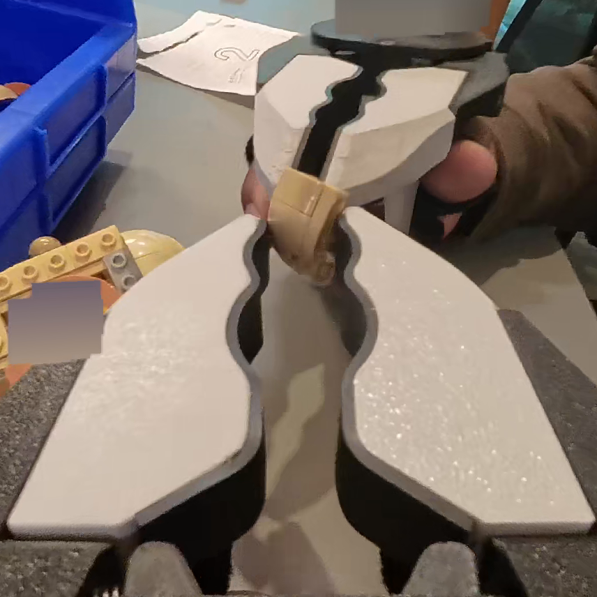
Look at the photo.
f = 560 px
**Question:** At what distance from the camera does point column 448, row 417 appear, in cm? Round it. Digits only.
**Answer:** 8

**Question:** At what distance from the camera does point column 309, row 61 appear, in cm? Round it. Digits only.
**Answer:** 21

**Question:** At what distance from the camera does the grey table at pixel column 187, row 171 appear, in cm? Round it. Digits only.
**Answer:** 35

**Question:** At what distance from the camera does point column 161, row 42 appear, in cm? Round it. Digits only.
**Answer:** 50

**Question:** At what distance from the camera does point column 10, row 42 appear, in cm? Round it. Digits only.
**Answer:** 31

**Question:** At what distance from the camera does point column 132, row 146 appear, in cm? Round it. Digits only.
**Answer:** 36

